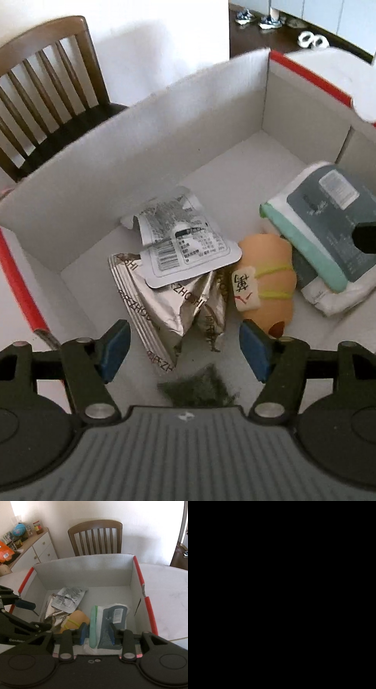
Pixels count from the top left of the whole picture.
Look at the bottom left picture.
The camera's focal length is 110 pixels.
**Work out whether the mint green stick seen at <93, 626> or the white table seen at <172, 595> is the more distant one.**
The white table.

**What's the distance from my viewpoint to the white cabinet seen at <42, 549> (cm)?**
~80.5 centimeters.

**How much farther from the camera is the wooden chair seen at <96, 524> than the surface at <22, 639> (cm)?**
~64.7 centimeters.

